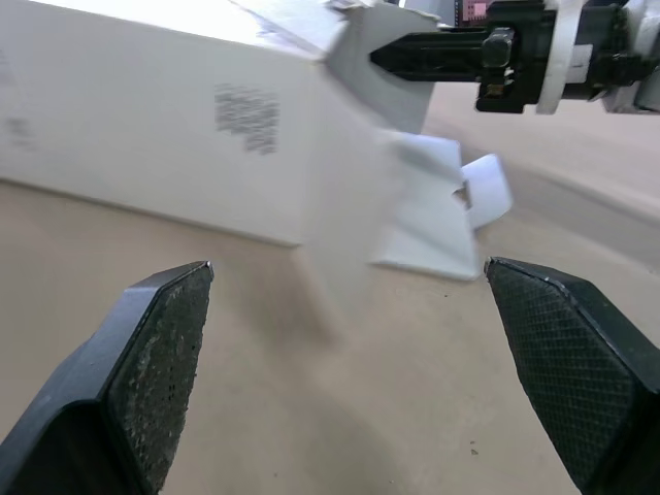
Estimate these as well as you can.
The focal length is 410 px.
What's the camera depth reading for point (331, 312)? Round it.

6 inches

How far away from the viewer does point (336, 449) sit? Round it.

5 inches

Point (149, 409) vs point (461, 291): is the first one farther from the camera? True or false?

False

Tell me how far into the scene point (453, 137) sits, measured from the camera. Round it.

12 inches

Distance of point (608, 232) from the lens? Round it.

9 inches

